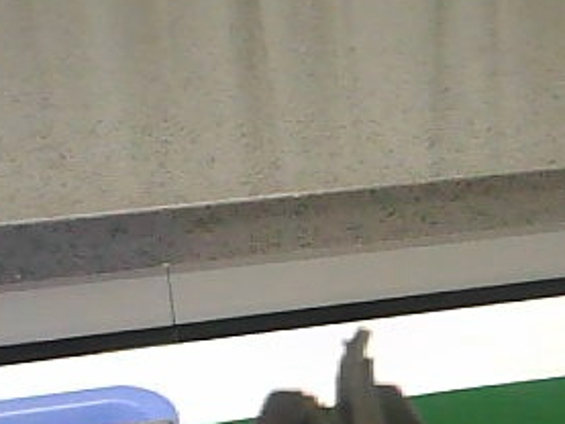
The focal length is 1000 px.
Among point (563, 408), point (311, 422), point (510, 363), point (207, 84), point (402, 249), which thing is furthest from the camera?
point (207, 84)

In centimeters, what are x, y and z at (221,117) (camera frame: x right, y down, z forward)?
(-4.3, -6.8, 71.7)

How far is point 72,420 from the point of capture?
527mm

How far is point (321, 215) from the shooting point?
0.599 meters

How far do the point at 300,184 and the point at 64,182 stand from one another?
0.147 m

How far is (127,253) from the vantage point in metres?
0.596

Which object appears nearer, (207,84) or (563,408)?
(563,408)

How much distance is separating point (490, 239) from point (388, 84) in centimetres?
18.4

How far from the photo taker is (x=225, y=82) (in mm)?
787

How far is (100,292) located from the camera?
615 millimetres

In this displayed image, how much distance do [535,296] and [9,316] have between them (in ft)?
1.086

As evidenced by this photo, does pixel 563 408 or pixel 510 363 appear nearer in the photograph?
pixel 563 408

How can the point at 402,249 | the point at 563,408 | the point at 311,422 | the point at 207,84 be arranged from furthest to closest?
the point at 207,84 > the point at 402,249 > the point at 563,408 > the point at 311,422

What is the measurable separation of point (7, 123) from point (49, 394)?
258 mm

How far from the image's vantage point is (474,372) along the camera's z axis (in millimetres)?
576

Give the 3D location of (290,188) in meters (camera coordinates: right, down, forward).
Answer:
(0.005, -0.014, 0.600)

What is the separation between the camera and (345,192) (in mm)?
593

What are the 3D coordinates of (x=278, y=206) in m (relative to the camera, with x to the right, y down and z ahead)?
(-0.002, -0.003, 0.593)

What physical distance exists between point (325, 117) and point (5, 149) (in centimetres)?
21.7

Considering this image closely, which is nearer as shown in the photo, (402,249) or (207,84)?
(402,249)

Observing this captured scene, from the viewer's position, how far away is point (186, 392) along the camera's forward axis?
58.1 cm

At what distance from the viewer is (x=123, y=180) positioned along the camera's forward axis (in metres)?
0.623

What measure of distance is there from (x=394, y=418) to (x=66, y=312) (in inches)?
21.06
